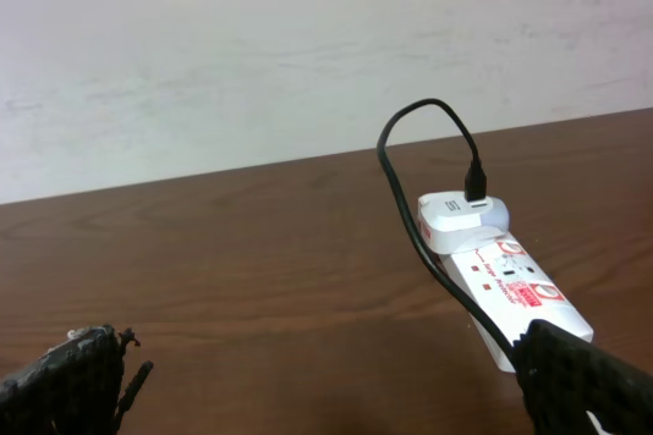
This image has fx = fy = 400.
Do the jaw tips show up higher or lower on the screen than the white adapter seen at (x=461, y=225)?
The jaw tips are lower in the 2D image.
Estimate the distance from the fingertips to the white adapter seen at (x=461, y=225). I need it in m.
The white adapter seen at (x=461, y=225) is 0.262 metres away.
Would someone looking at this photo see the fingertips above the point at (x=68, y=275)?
No.
